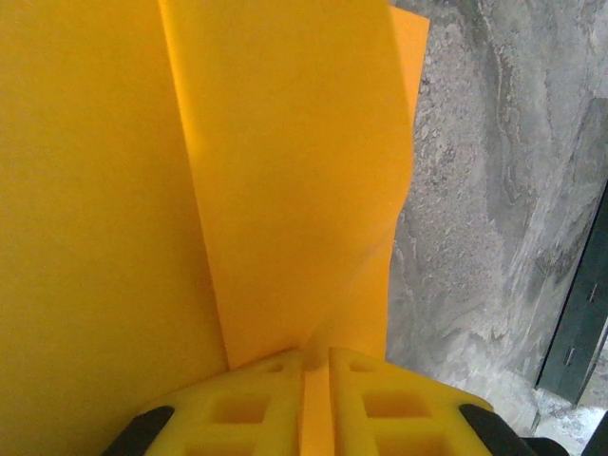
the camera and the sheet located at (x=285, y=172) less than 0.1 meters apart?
Yes.
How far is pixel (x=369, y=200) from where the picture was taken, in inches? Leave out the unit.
3.7
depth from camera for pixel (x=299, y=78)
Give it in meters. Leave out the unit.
0.069
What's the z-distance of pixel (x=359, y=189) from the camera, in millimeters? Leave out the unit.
90
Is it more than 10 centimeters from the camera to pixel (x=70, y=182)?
No.
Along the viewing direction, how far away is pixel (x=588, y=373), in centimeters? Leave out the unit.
42.6
